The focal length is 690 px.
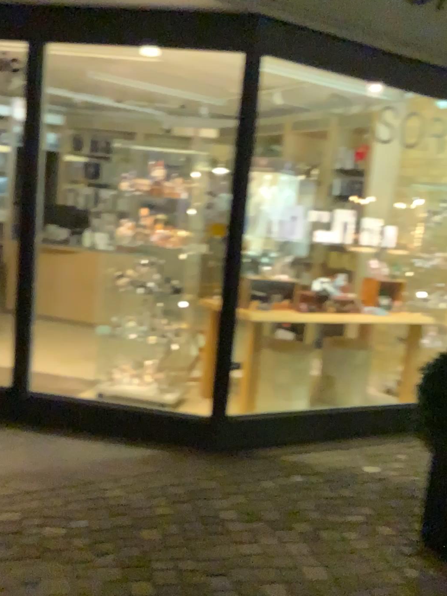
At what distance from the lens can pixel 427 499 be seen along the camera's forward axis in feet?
9.97

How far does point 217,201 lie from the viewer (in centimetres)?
498

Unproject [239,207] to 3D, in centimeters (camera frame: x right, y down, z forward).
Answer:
(9, -49, 384)

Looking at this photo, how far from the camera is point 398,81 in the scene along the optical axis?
4145 mm

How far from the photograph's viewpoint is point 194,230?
4931mm

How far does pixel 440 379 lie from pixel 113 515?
1512mm

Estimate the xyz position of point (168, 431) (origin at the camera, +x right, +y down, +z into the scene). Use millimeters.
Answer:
(-319, 775, 4016)

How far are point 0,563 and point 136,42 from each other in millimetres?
2704

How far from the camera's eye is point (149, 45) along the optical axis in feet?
12.5

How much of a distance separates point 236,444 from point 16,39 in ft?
8.60

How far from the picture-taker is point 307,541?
9.63 feet

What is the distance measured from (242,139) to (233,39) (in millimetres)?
519

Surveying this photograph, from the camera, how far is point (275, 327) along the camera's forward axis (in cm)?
481

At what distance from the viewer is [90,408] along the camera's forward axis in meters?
4.21

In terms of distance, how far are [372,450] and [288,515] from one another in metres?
1.16

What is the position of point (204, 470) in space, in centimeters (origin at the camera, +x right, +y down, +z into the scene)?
(-10, 90, 361)

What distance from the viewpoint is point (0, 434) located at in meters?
3.85

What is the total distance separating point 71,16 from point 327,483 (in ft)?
9.36
